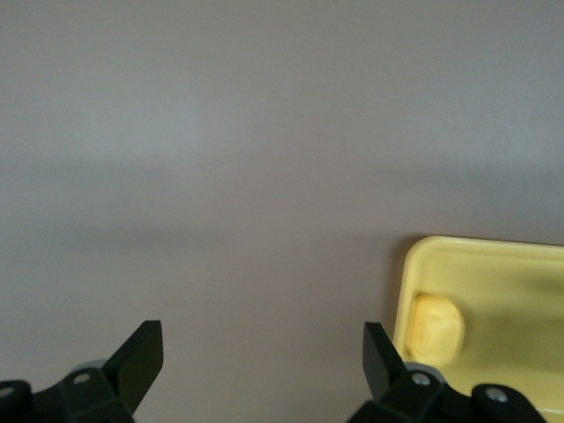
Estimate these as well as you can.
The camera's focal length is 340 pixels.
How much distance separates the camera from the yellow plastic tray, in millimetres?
~449 mm
